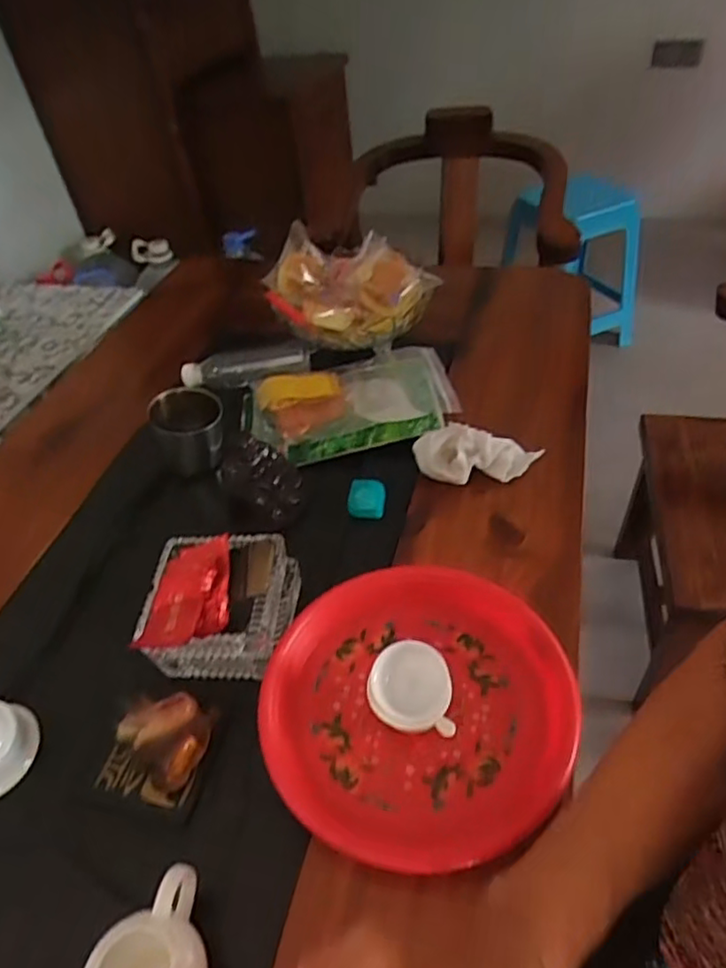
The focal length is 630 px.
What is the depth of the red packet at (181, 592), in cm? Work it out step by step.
Edge pixels: (228, 535), (135, 648)
True span ≈ 13.5 cm
Span in pixels = √((228 - 135)² + (648 - 535)²) = 146 px
Depth = focal length × true span / span in pixels = 630 × 13.5 / 146 = 58.3 cm
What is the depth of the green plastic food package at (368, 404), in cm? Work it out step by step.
Edge pixels: (249, 430), (451, 383)
True span ≈ 27.3 cm
Span in pixels = √((451 - 249)² + (430 - 383)²) = 207 px
Depth = focal length × true span / span in pixels = 630 × 27.3 / 207 = 83.1 cm
